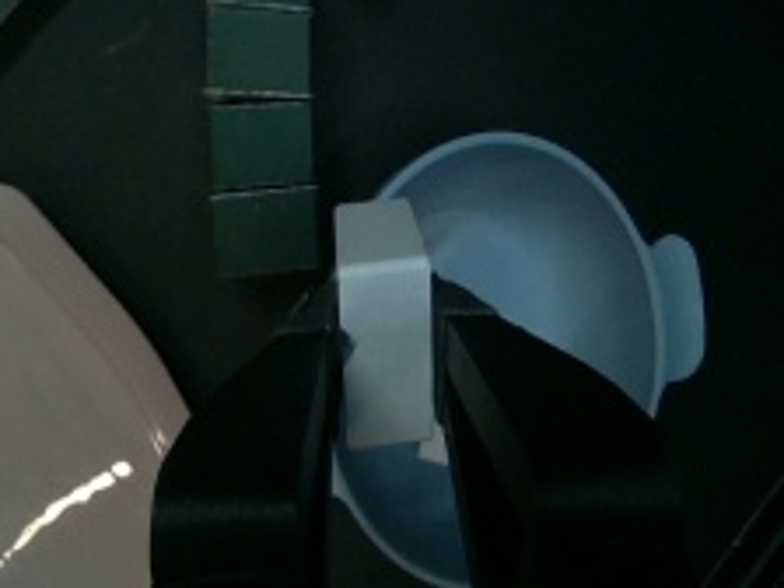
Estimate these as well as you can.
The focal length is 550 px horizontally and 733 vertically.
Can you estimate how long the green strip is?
~3.8 cm.
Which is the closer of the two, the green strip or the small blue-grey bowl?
The green strip.
